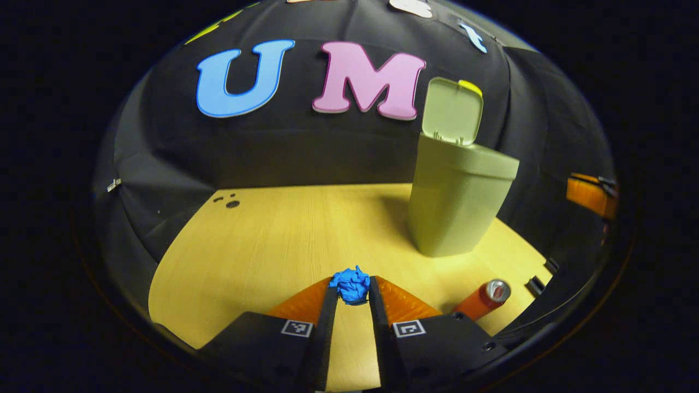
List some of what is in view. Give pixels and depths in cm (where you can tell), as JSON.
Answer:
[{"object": "orange pop can", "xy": [483, 300]}, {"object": "crumpled blue paper ball", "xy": [352, 284], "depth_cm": 12.2}, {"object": "pale green bin", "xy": [458, 202], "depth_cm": 27.6}, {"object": "wooden table", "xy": [262, 240], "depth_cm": 38.7}]

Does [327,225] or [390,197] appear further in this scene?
[390,197]

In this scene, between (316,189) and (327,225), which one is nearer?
(327,225)

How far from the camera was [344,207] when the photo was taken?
548 millimetres

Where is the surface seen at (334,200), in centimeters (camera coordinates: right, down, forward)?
(-5.2, -0.8, 58.0)

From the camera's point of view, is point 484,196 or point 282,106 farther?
point 282,106

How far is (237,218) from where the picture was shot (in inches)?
18.02

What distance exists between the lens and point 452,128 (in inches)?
14.63

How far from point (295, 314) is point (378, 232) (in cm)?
38.7

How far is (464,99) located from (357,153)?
1.336 feet

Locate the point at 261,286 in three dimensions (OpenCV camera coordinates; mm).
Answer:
(-170, 183, 270)

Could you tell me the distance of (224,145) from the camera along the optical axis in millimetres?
442

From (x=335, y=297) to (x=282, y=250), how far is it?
307 millimetres

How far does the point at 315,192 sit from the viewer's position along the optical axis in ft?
2.037

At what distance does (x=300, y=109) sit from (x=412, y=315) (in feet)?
1.813

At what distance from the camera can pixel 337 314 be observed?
237mm

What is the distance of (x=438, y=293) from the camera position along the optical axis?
0.883 feet

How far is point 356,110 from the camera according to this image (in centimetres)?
46.8
